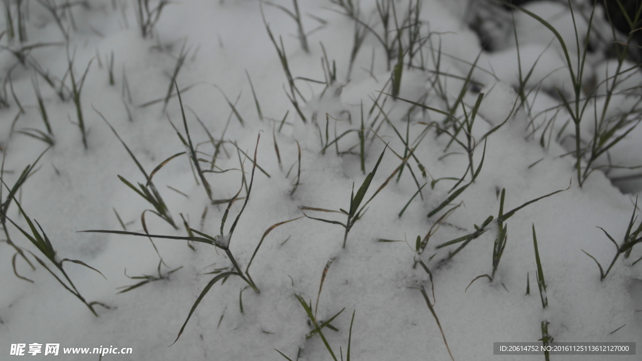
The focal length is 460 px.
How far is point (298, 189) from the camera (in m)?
0.37
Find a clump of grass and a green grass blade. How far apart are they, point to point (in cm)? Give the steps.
Clump of grass: at (217, 242), depth ≈ 28.9 cm
Green grass blade: at (201, 299), depth ≈ 32.1 cm
Offset in the image plane ≈ 4.7 cm
Depth offset = 32.1 - 28.9 = 3.2 cm
Distance = √(offset in the image plane² + depth offset²) = √(4.7² + 3.2²) = 5.7 cm
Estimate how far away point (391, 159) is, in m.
0.40
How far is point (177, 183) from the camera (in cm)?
41.4
